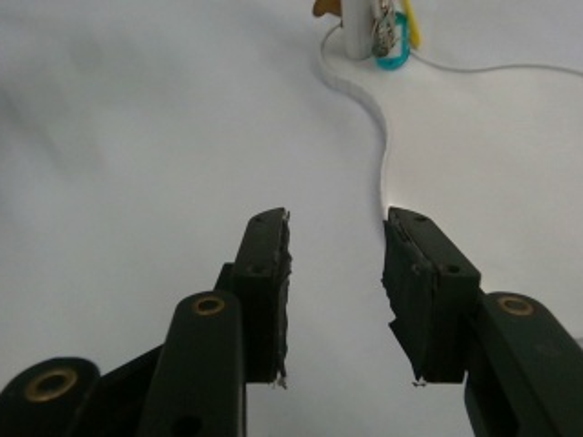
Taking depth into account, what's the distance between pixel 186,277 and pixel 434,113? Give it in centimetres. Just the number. 18.9
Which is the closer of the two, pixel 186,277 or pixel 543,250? pixel 543,250
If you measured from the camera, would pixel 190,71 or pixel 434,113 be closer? pixel 434,113
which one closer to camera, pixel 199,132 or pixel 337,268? pixel 337,268
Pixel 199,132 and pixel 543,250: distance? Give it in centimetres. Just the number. 23.5
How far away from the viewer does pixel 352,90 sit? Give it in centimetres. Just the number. 27.3
